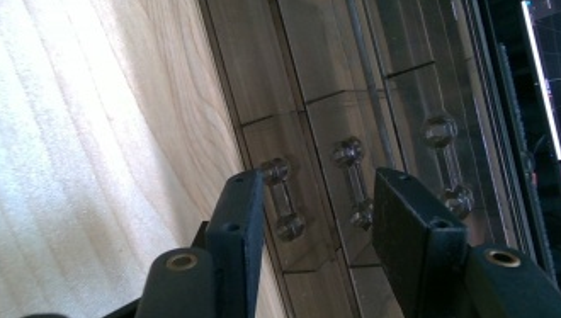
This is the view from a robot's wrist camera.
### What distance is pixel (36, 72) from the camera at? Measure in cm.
10.6 centimeters or so.

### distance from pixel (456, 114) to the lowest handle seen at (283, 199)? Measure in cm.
Somewhere around 7.5 centimeters.

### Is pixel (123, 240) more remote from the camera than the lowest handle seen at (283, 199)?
No

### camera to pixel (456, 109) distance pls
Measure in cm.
Close to 12.4 centimeters.

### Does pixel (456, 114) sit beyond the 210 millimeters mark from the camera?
No

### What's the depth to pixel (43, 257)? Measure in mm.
About 97 millimeters.

